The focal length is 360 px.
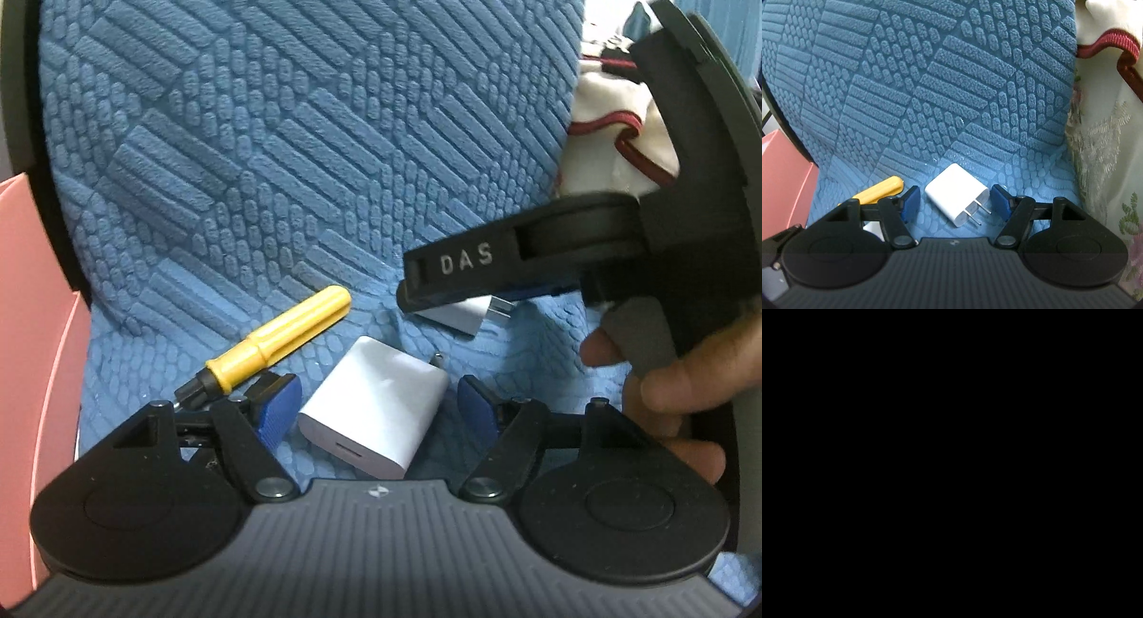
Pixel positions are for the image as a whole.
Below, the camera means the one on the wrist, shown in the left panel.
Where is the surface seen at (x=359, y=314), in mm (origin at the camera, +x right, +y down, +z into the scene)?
(-14, 10, 228)

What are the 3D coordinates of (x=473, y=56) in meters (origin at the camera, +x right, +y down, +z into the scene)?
(0.061, -0.159, 0.188)

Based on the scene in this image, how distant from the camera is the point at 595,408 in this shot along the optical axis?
8.4cm

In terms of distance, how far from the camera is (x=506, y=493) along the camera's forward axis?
0.191 ft

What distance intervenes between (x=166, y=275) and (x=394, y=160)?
0.160 metres

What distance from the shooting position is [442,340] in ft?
0.718

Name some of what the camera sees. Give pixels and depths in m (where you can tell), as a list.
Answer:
- yellow-handled screwdriver [281,340]: 0.193 m
- blue textured chair cushion [310,167]: 0.194 m
- large white charger [367,428]: 0.143 m
- pink box [29,357]

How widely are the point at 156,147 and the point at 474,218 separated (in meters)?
0.220

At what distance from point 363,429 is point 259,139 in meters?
0.157

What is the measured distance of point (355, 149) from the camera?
0.654 feet

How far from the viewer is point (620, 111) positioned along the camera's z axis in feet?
0.610

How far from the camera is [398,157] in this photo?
8.37 inches

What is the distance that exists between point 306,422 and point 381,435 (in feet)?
0.114

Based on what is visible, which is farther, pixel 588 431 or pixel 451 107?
pixel 451 107

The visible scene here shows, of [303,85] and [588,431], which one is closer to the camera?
[588,431]

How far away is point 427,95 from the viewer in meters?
0.196

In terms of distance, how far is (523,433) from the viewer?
80mm

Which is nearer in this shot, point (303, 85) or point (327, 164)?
point (303, 85)
